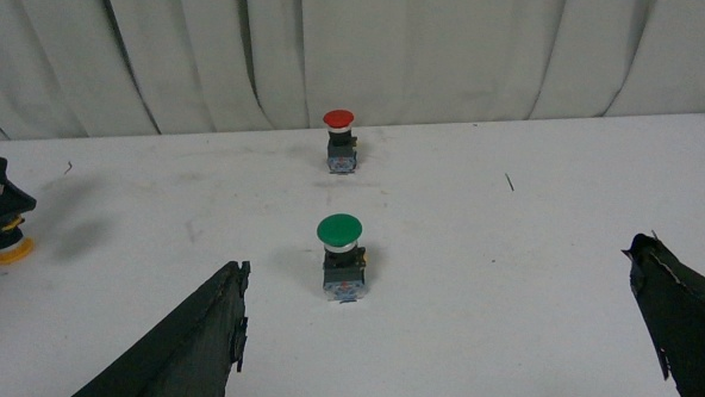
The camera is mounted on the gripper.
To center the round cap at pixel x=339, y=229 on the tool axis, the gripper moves 4.4 cm left and 18.4 cm down.
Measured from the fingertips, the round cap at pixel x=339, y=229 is 30.6 cm away.
